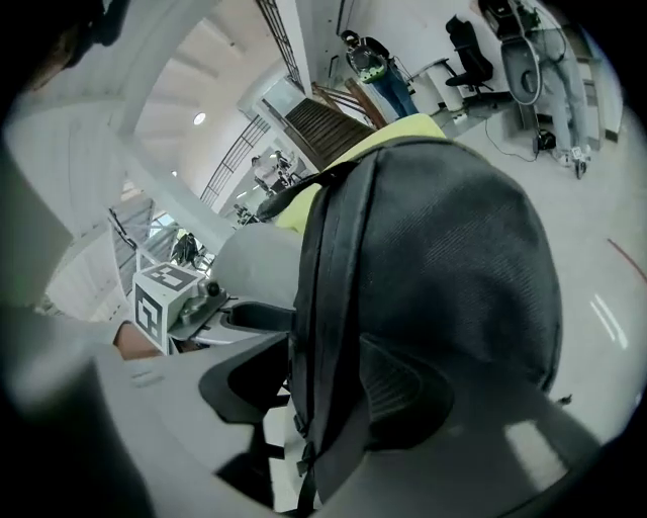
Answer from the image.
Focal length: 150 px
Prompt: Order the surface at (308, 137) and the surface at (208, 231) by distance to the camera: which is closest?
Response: surface at (208, 231)

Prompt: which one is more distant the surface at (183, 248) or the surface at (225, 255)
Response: surface at (183, 248)

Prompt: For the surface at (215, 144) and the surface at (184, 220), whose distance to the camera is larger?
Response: surface at (215, 144)

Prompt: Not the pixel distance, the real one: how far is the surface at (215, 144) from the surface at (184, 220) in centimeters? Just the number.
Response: 706.4

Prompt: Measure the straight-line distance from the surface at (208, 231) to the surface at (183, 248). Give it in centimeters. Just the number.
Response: 29.4

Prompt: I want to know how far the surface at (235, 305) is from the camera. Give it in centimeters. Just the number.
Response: 18.1

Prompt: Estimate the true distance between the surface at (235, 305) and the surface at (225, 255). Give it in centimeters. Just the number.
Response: 17.1

